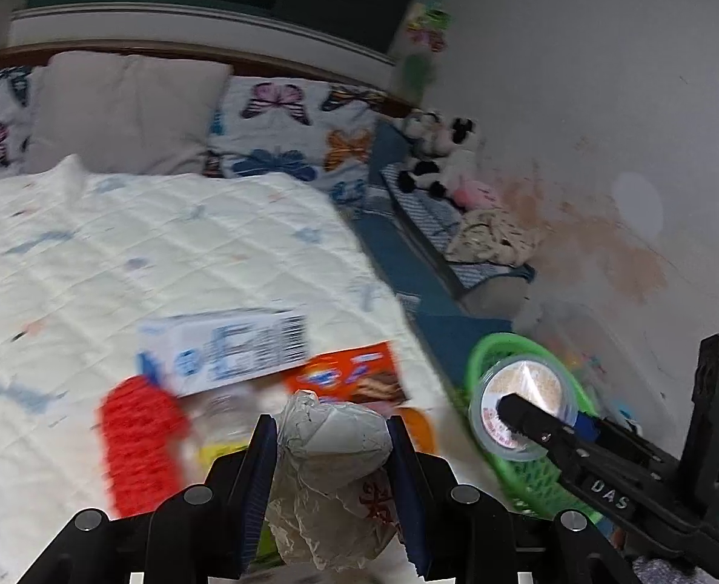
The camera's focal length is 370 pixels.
How far does the camera sit from the crumpled paper wad at (x=334, y=466)? Answer in a sentence. The crumpled paper wad at (x=334, y=466) is at a depth of 100 mm.
How do the point at (x=466, y=94) and the point at (x=304, y=446) compare, which is closer to the camera? Answer in a sentence. Comparing the point at (x=466, y=94) with the point at (x=304, y=446), the nearer to the camera is the point at (x=304, y=446).
Please tell me whether the point at (x=484, y=69) or the point at (x=340, y=302) is farther from the camera. Answer in a sentence. Comparing the point at (x=484, y=69) with the point at (x=340, y=302), the object at greater depth is the point at (x=484, y=69).
Can you tell if the point at (x=425, y=136) is more than 2300 mm away from the camera? No
